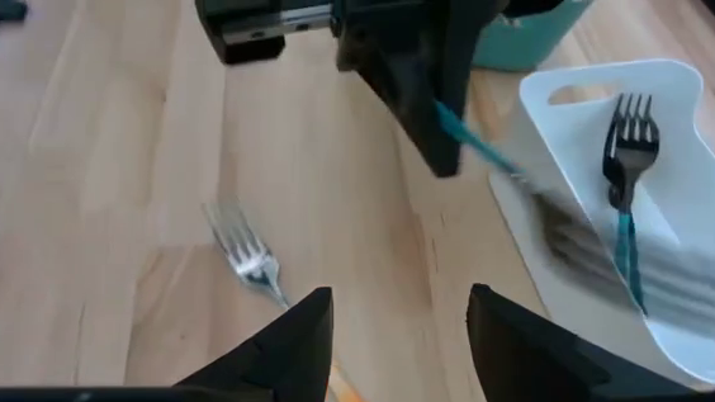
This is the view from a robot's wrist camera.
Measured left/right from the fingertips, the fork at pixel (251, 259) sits 9 cm to the left.
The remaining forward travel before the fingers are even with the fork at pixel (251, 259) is 15 cm.
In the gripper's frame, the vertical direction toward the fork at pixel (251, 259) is down.
